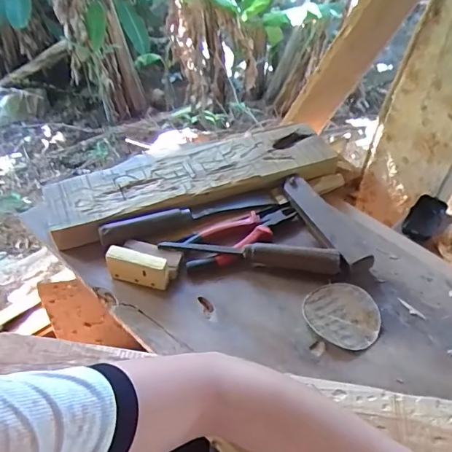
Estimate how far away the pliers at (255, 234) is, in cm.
65.8
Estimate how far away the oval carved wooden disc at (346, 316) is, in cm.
56.5
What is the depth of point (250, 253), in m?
0.611
